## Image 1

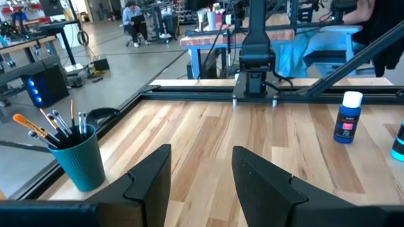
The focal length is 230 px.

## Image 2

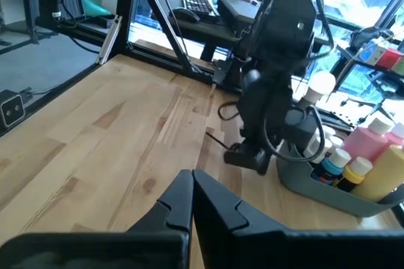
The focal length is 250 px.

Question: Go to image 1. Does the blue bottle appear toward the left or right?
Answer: right

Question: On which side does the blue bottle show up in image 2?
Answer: right

